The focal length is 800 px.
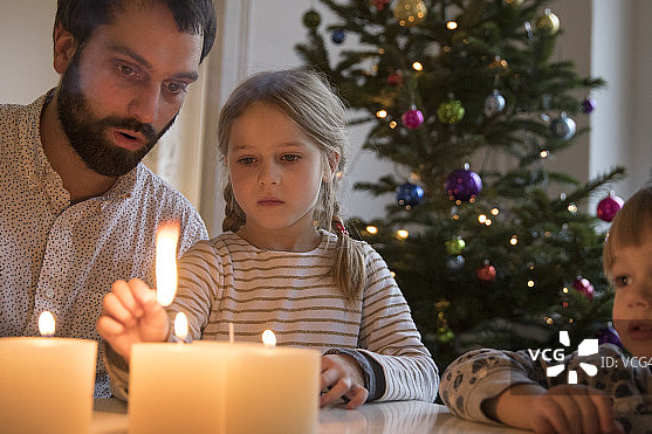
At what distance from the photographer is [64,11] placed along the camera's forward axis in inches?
41.5

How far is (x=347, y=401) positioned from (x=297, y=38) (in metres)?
1.54

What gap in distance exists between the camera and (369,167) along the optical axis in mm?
2440

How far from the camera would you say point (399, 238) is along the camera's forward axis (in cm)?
187

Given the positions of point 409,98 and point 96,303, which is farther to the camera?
point 409,98

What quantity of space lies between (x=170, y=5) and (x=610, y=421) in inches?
30.7

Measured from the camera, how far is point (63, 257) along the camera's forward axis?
3.63 ft

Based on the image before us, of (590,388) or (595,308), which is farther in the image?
(595,308)

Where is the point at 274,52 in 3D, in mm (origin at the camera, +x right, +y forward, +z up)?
(-138, 2119, 441)

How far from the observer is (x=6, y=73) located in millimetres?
1015

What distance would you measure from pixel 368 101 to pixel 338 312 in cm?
88

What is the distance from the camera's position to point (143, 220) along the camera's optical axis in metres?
1.21

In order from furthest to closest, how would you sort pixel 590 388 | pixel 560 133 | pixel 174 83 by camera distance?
1. pixel 560 133
2. pixel 174 83
3. pixel 590 388

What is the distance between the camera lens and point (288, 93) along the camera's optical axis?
1.23 metres

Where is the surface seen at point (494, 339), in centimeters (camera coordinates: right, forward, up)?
(35, 168, -26)

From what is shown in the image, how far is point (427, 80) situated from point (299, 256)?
0.85 m

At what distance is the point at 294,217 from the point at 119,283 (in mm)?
574

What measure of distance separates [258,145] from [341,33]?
0.96 metres

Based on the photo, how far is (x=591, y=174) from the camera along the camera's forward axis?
6.15 feet

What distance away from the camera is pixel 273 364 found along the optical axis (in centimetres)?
52

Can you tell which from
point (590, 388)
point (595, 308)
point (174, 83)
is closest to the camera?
point (590, 388)

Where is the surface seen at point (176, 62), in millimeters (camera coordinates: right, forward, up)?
(-208, 1100, 215)

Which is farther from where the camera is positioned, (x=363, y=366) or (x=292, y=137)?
(x=292, y=137)
